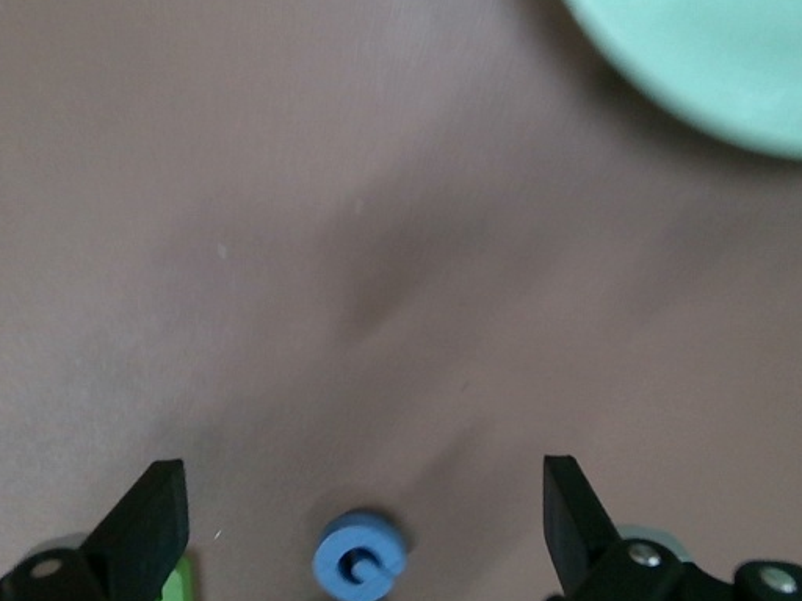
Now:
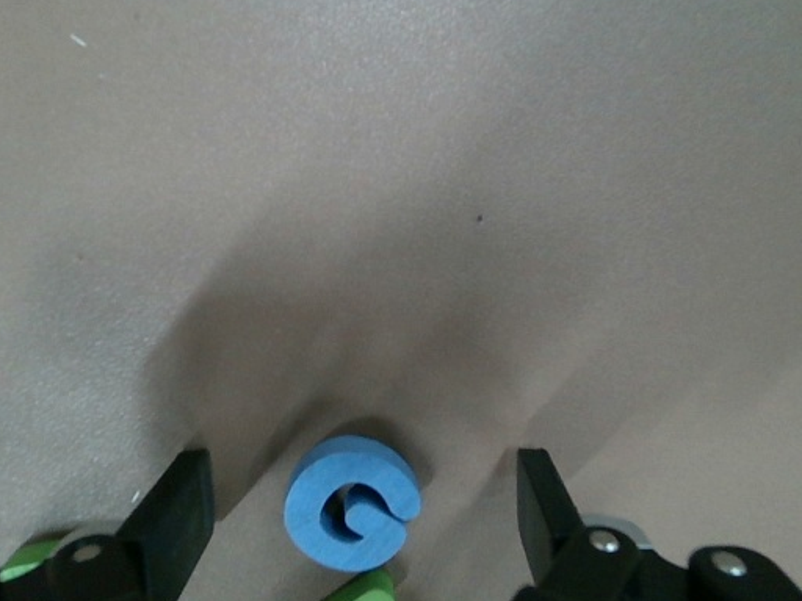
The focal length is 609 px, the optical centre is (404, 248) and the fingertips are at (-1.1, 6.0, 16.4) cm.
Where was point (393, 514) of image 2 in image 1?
[385, 569]
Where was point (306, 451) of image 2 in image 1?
[332, 520]
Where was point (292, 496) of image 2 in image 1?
[320, 550]
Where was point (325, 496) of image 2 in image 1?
[341, 553]
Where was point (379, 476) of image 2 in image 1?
[379, 544]
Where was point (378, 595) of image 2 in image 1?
out of view
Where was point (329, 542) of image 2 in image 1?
[341, 583]
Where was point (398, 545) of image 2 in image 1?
[386, 590]
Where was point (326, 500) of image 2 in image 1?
[342, 555]
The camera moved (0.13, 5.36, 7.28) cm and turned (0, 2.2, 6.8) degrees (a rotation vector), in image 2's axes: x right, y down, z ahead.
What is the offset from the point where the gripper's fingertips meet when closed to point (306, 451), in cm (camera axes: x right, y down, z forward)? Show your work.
In image 1: (332, 520)
Lens distortion: small
Without the rotation = (332, 520) rotated by (0, -2.2, -6.8) degrees = (341, 529)
Disparity in y = 529 − 451 = 78 px
Pixels from centre = 529 − 248 = 281 px
Depth = (focal length × move down − pixels from centre × move ahead) / disparity = (609 × 5.36 − 281 × 7.28) / 78 = (3264.24 − 2045.68) / 78 = 1218.56 / 78 = 15.6 cm
Right of the camera = (x − centre x) × depth / focal length = (306 − 404) × 15.6 / 609 = -2.5 cm
Down from the camera = (y − centre y) × depth / focal length = (451 − 248) × 15.6 / 609 = 5.2 cm
From the fingertips = (right, down, depth) − fingertips = (-2.5, 5.2, 15.6) − (-1.1, 6.0, 16.4) = (-1.4, -0.8, -0.8) cm
Is that point where the fingertips would close? yes
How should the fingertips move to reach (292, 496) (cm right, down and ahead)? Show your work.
In image 1: (320, 550)
Lens distortion: small
Without the rotation = (320, 550) rotated by (0, -2.2, -6.8) degrees = (333, 561)
Disparity in y = 561 − 496 = 65 px
Pixels from centre = 561 − 248 = 313 px
Depth = (focal length × move down − pixels from centre × move ahead) / disparity = (609 × 5.36 − 313 × 7.28) / 65 = (3264.24 − 2278.64) / 65 = 985.6 / 65 = 15.2 cm
Right of the camera = (x − centre x) × depth / focal length = (292 − 404) × 15.2 / 609 = -2.8 cm
Down from the camera = (y − centre y) × depth / focal length = (496 − 248) × 15.2 / 609 = 6.2 cm
From the fingertips = (right, down, depth) − fingertips = (-2.8, 6.2, 15.2) − (-1.1, 6.0, 16.4) = (-1.7, 0.2, -1.2) cm
Is that point where the fingertips would close? yes
